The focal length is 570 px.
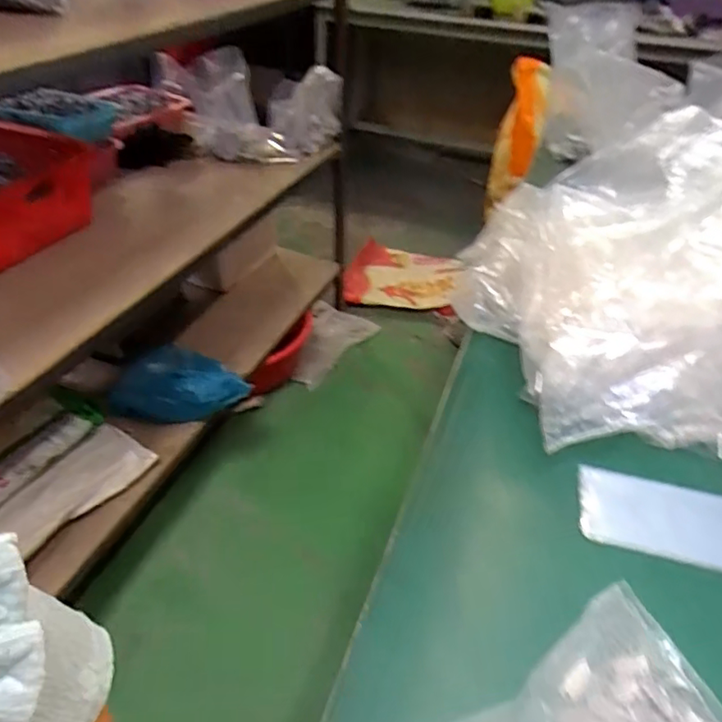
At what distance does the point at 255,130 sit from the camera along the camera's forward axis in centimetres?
144.4

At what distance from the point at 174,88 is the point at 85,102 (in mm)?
360

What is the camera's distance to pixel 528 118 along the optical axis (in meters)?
1.312

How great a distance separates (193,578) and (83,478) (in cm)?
30.4

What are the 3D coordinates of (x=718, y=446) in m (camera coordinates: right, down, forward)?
(0.344, 0.083, 0.546)

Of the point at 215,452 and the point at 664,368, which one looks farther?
the point at 215,452

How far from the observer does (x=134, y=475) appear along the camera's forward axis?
3.653 ft

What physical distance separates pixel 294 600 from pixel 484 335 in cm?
75.8

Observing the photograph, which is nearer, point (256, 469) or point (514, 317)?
point (514, 317)

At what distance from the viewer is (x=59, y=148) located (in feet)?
3.662

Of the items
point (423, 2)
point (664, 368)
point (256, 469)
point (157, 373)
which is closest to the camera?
point (664, 368)

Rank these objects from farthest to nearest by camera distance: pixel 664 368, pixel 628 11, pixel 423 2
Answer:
pixel 423 2, pixel 628 11, pixel 664 368

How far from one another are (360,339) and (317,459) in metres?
0.492

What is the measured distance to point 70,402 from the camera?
114.1 cm

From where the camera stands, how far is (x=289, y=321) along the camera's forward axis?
5.333ft

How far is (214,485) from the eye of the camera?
131.4cm

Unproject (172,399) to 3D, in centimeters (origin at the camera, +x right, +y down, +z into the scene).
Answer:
(-39.8, 8.1, 120.0)

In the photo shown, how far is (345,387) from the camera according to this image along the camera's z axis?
158.8 cm

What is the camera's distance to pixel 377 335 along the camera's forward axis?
5.706ft

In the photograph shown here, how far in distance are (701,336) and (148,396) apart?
3.385 ft

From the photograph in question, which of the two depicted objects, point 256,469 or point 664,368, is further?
point 256,469

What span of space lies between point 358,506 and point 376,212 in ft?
4.262

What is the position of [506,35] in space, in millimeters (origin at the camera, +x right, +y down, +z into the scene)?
(459, -1025, 1788)
